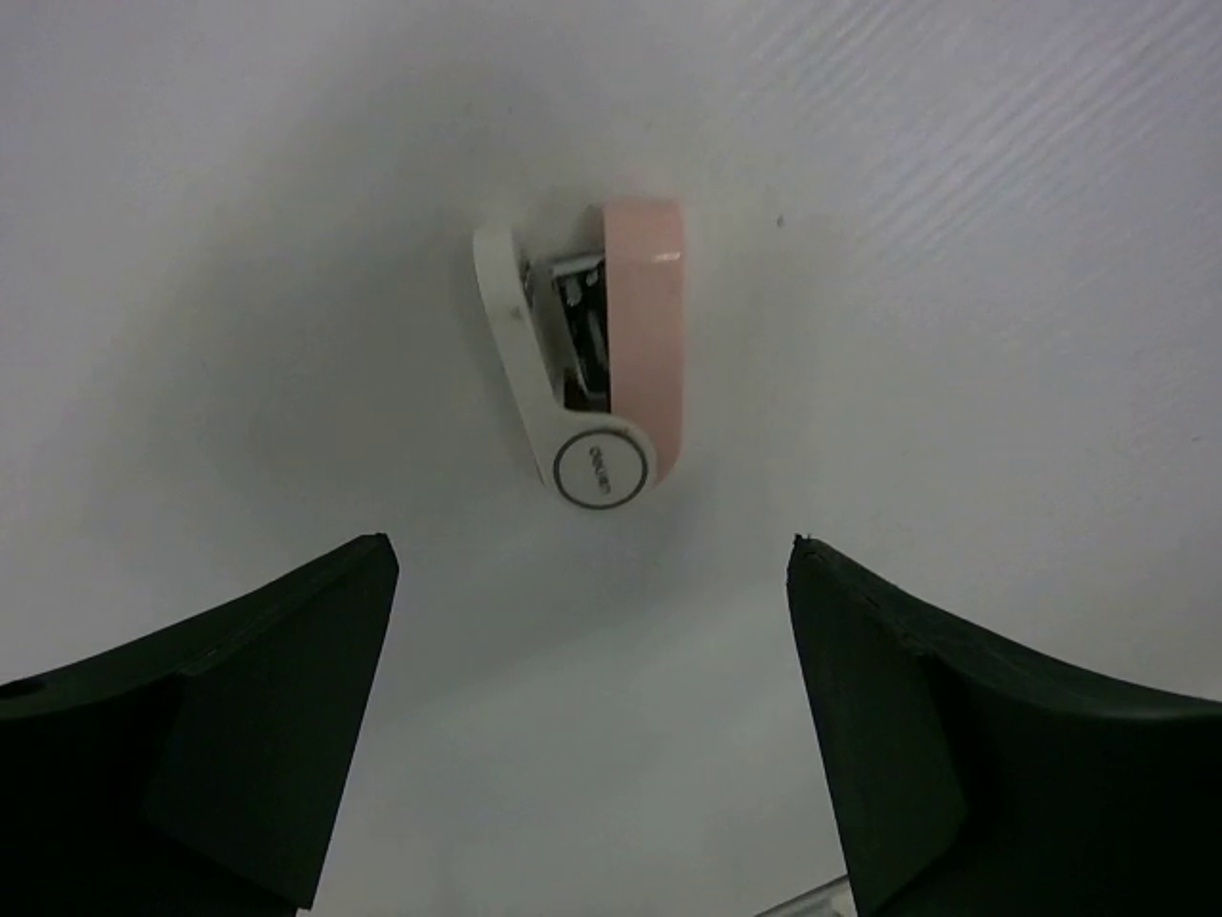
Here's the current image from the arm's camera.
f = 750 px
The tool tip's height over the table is 5 cm.
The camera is 17 cm above the table.
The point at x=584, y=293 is 2 cm above the table.
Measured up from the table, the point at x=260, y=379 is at 0 cm.
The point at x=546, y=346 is 2 cm above the table.
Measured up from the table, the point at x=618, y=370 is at 2 cm.
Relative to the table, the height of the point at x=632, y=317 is 2 cm.
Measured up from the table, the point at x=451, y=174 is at 0 cm.
